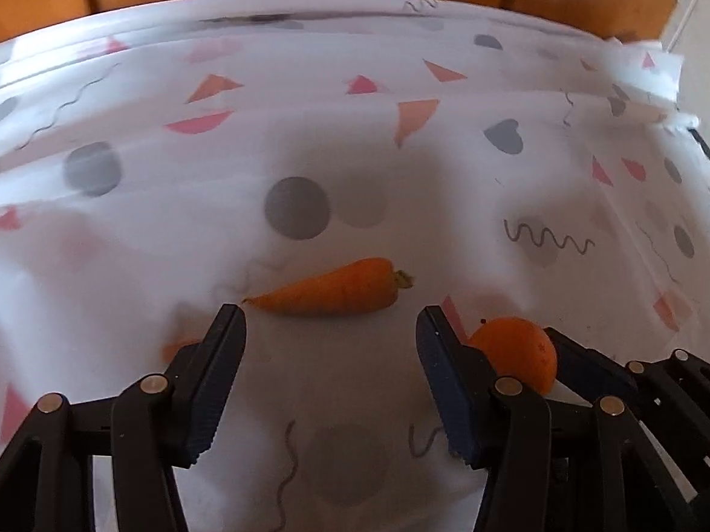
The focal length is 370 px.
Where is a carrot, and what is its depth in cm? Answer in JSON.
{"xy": [332, 295], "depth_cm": 13.4}
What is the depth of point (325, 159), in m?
0.182
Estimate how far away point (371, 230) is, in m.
0.169
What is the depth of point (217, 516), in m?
0.090
